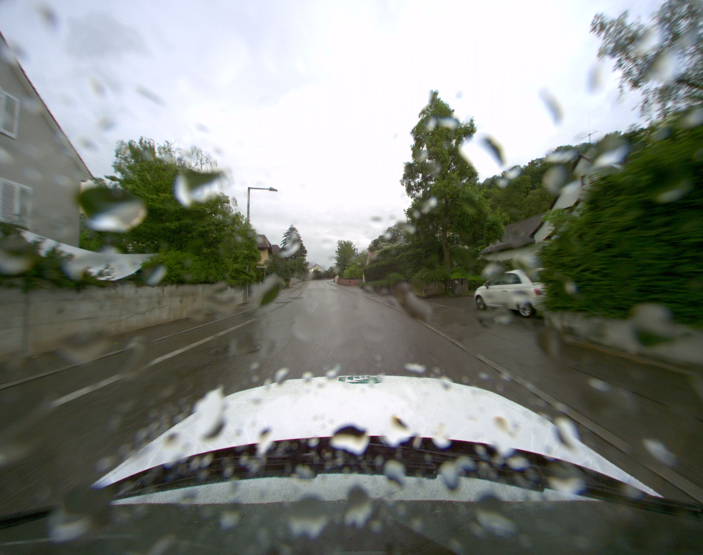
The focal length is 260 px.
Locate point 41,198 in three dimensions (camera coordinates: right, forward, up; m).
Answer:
(-11.27, 9.42, 2.74)

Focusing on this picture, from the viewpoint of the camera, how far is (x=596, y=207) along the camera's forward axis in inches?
206

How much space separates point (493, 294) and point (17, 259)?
1252cm

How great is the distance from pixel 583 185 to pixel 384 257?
85.2ft

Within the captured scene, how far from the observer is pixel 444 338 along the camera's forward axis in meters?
6.22

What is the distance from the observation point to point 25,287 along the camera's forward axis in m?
5.34

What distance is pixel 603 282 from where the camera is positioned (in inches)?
194

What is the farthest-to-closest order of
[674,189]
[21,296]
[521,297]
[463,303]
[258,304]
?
[258,304], [463,303], [521,297], [21,296], [674,189]

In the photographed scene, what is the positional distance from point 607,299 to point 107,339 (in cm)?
1171

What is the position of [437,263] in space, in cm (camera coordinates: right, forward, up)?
(698, 2260, 105)

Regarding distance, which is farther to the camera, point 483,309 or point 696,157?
point 483,309

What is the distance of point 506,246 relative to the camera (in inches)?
1116

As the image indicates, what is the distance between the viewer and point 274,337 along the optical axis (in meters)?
7.10

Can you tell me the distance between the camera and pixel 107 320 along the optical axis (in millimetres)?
7288

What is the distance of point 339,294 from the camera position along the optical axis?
25378 mm

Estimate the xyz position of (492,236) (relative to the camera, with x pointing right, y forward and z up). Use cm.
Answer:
(1125, 2177, 321)

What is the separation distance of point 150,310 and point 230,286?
6.61m

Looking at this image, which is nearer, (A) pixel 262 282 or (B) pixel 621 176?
(B) pixel 621 176

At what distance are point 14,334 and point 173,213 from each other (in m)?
7.27

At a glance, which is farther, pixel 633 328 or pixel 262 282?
pixel 262 282

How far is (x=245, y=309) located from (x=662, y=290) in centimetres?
1534

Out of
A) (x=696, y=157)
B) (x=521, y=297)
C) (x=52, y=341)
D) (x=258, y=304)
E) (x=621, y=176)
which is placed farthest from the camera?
(x=258, y=304)

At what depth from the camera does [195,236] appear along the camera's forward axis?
1108 cm
